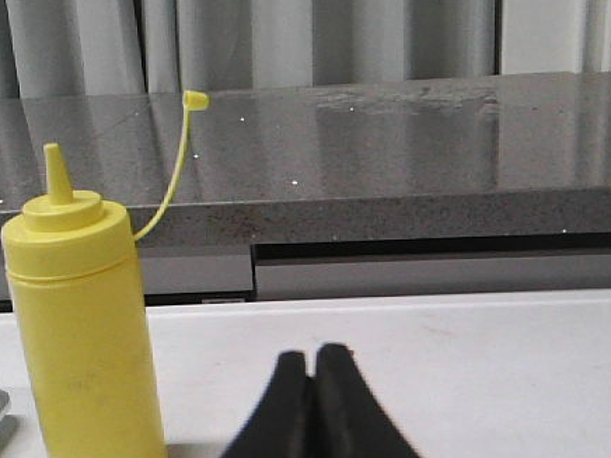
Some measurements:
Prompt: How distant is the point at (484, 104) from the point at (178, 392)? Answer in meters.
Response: About 0.598 m

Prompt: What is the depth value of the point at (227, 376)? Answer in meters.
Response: About 0.509 m

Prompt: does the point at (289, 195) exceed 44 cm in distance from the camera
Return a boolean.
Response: True

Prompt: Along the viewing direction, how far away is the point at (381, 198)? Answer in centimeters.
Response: About 57.3 cm

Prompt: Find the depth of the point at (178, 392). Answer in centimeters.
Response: About 49.4 cm

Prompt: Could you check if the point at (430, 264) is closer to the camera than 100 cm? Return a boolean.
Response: True

